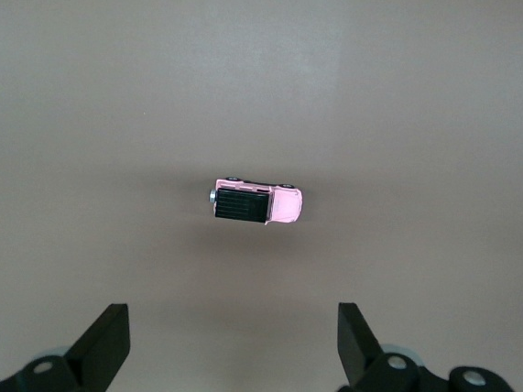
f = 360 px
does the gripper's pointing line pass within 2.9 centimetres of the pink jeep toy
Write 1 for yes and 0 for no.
1
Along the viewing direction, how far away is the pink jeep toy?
Maybe 48.3 centimetres.
